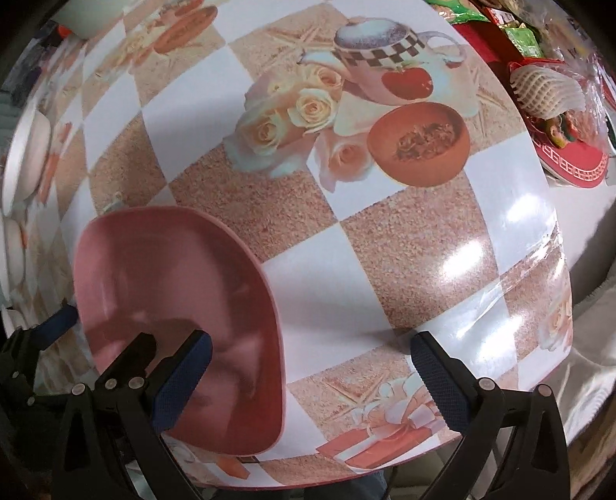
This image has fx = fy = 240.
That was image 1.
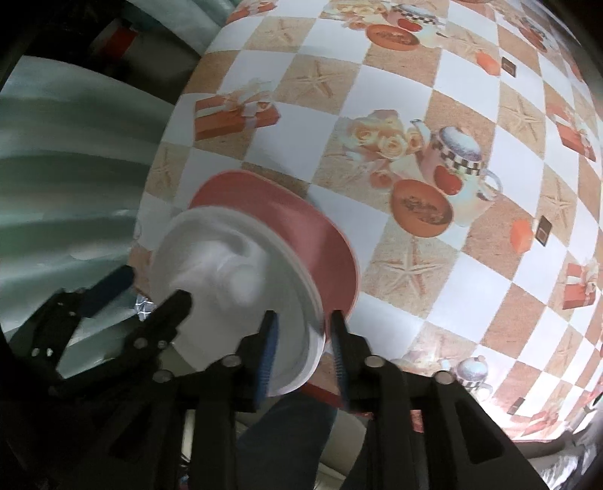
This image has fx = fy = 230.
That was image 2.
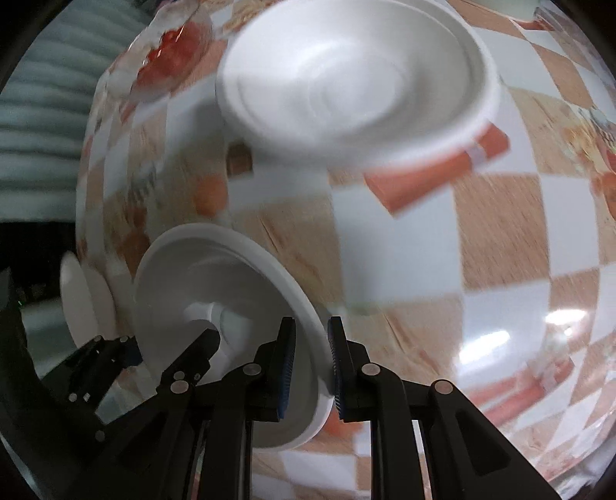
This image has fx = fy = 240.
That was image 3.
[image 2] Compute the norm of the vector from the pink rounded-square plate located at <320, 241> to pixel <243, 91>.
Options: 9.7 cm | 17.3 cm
17.3 cm
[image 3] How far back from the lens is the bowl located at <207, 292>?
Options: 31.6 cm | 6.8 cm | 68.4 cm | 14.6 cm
14.6 cm
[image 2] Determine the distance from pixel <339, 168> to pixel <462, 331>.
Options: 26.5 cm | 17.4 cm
17.4 cm
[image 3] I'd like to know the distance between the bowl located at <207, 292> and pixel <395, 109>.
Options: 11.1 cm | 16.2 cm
16.2 cm
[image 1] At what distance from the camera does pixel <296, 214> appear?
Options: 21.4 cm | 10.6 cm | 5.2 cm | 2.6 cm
10.6 cm
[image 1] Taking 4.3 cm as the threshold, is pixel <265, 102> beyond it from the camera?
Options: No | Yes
Yes
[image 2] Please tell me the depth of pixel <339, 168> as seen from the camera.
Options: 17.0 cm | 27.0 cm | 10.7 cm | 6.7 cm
17.0 cm
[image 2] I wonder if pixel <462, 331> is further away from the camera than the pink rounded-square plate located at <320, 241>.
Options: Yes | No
Yes
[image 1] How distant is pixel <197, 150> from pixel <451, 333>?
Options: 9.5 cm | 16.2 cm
16.2 cm
